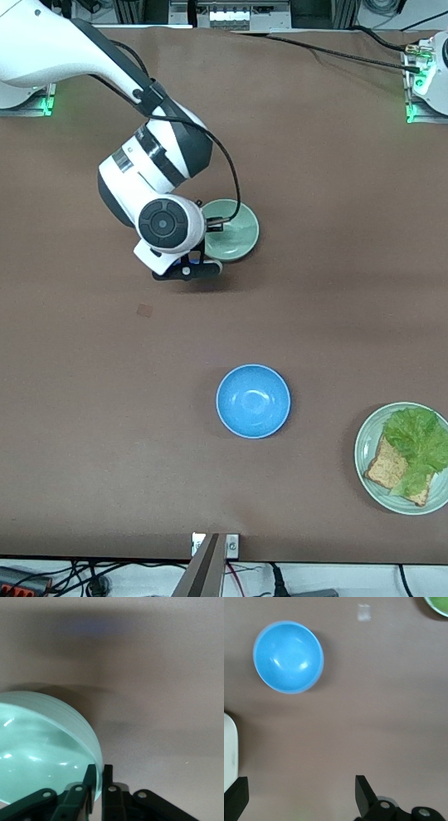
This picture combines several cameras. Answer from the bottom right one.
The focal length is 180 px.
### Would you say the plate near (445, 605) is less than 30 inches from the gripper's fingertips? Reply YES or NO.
YES

